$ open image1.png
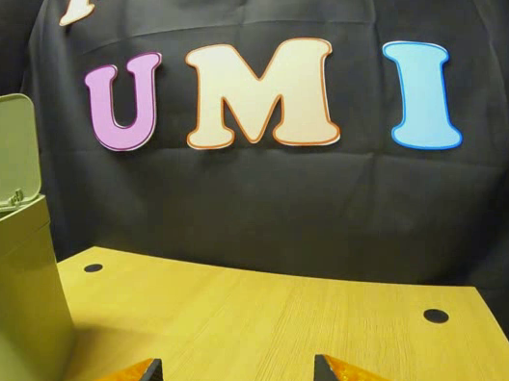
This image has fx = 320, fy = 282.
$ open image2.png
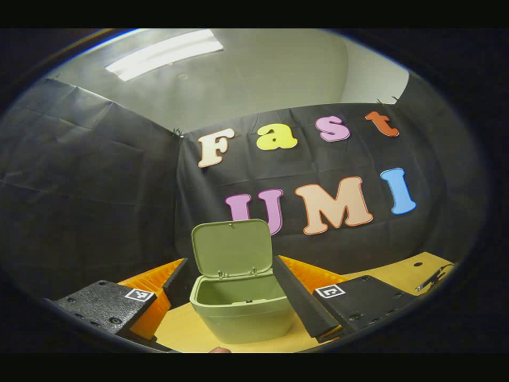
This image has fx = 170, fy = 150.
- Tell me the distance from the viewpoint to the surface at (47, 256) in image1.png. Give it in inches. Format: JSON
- {"answer_in": 13.9}
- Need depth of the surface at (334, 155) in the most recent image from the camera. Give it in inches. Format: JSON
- {"answer_in": 31.4}
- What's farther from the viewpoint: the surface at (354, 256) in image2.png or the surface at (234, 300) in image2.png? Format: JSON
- {"answer": "surface at (354, 256) in image2.png"}
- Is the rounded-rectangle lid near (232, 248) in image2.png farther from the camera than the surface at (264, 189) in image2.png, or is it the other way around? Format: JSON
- {"answer": "surface at (264, 189) in image2.png"}
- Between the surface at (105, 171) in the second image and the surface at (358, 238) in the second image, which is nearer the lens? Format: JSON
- {"answer": "surface at (105, 171) in the second image"}
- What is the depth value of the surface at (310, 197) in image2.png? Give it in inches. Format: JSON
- {"answer_in": 30.3}
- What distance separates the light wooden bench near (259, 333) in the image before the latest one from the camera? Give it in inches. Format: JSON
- {"answer_in": 17.6}
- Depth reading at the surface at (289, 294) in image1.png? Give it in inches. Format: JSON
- {"answer_in": 22.7}
